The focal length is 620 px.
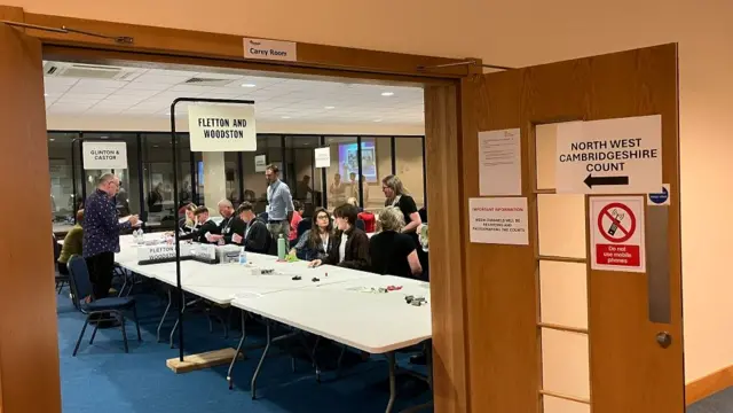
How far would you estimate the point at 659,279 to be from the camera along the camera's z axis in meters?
2.21

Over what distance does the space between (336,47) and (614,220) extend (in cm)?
125

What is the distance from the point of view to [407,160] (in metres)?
15.0

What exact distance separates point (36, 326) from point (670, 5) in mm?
3588

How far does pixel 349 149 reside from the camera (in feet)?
46.1

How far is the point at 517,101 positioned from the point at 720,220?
92.6 inches

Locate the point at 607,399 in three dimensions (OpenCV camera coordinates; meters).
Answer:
(0.93, 0.74, 2.37)

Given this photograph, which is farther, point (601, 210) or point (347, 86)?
point (347, 86)

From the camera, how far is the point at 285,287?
4562 mm

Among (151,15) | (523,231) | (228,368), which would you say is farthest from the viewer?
(228,368)

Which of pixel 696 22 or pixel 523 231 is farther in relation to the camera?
pixel 696 22

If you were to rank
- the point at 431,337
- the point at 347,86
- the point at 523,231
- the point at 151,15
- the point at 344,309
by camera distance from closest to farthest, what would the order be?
the point at 151,15 < the point at 523,231 < the point at 431,337 < the point at 344,309 < the point at 347,86

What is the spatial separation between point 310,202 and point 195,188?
2.75m

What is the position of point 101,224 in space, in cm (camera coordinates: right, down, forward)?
(-268, 18, 624)

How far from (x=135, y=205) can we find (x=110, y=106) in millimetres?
2751

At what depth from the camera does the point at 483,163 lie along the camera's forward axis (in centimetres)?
269

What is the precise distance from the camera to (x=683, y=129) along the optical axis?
3789 millimetres

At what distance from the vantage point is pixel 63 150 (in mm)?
10586

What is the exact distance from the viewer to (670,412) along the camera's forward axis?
221cm

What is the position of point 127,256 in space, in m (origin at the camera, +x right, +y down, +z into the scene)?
(-2.66, 0.55, 6.86)

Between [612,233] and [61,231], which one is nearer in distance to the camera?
[612,233]

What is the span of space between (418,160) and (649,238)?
518 inches

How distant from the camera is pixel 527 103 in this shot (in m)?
2.52
